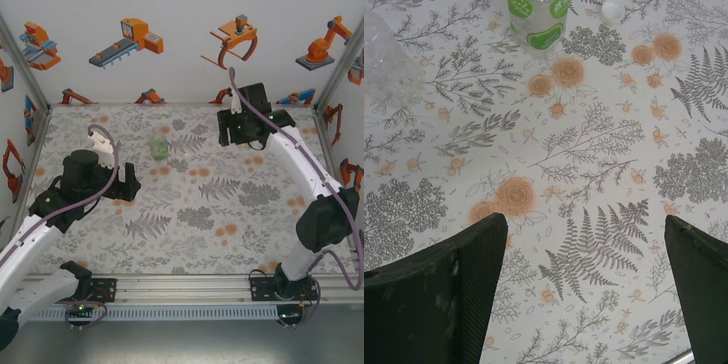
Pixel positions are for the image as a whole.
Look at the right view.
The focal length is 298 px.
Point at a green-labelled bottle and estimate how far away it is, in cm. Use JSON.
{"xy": [537, 18], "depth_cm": 30.3}
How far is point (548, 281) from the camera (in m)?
0.346
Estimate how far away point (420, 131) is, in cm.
34.4
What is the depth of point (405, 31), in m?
0.356
